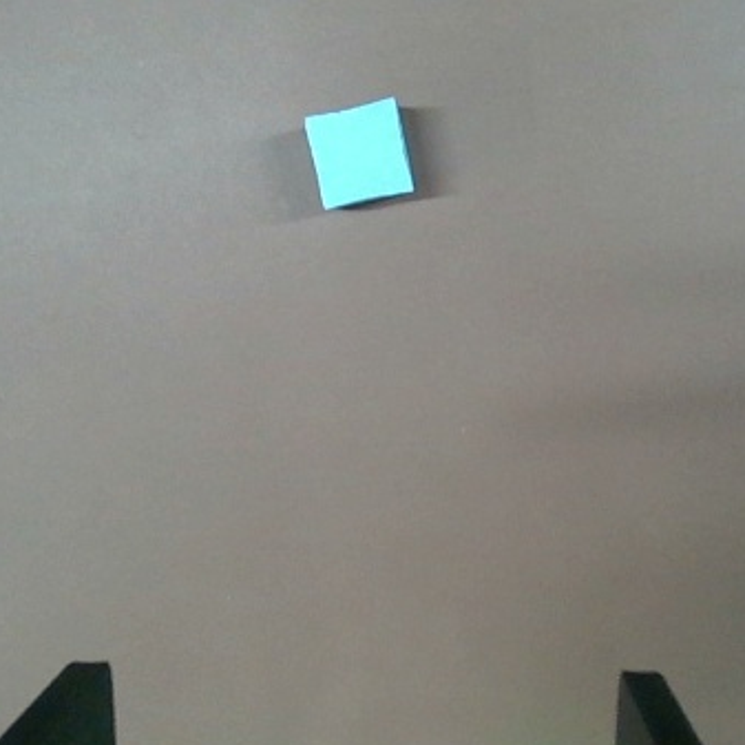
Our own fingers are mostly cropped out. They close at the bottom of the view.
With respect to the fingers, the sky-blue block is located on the left.
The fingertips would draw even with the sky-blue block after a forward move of 400 millimeters.
